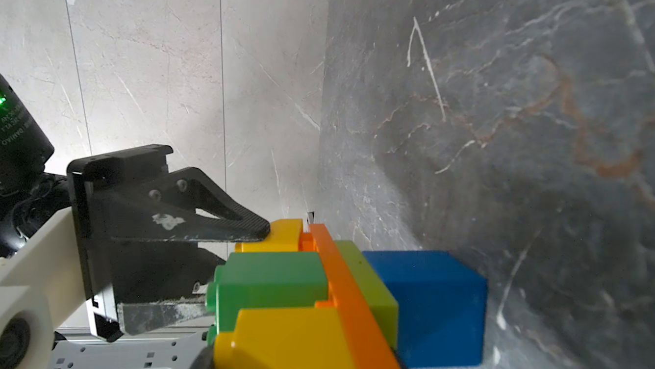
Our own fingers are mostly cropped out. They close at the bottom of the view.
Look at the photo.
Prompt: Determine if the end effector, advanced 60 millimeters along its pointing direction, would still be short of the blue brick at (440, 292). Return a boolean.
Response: false

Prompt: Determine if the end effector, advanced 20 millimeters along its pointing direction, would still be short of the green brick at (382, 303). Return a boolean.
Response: false

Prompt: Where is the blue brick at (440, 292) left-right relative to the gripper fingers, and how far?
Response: right: 50 millimeters

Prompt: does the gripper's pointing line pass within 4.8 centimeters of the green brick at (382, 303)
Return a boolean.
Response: true

